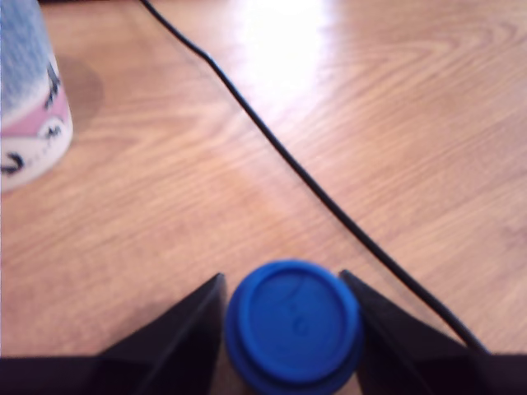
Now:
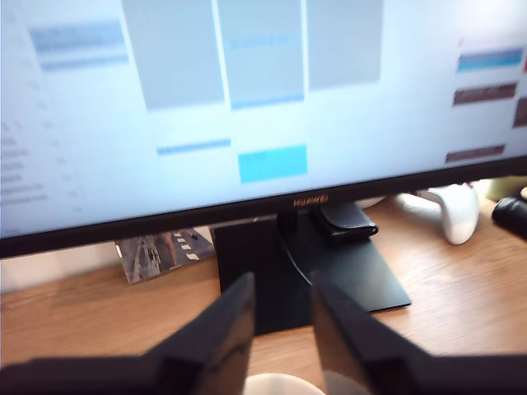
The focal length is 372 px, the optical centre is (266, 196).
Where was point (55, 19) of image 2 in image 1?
out of view
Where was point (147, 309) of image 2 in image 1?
out of view
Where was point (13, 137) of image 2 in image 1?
out of view
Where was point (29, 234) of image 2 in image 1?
out of view
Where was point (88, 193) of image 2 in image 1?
out of view
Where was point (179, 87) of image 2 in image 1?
out of view
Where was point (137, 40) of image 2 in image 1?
out of view
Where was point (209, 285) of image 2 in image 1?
out of view
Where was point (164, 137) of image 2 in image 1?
out of view
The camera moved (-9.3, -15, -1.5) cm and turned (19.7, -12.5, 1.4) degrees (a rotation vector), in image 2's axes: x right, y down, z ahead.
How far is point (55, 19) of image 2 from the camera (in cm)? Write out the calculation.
Same point in image 1: out of view, so can't triangulate
Estimated depth ≈ 20.9 cm
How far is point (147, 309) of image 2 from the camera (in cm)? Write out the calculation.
Same point in image 1: out of view, so can't triangulate
Estimated depth ≈ 37.7 cm
